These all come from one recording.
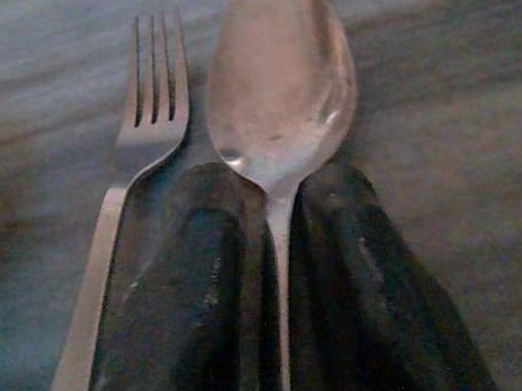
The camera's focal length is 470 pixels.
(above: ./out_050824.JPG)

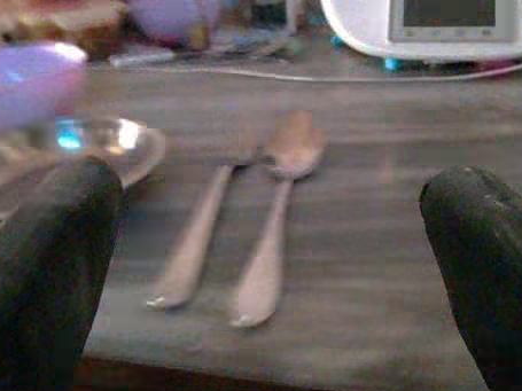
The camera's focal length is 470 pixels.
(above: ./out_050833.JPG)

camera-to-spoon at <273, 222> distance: 253 millimeters
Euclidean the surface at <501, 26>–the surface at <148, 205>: 398 millimeters
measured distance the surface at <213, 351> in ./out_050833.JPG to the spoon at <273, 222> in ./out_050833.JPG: 85 millimeters
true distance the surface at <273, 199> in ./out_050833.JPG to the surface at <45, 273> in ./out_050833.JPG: 213 millimeters
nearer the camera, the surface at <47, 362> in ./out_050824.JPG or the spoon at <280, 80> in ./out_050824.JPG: the surface at <47, 362> in ./out_050824.JPG
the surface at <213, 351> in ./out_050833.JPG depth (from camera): 187 millimeters
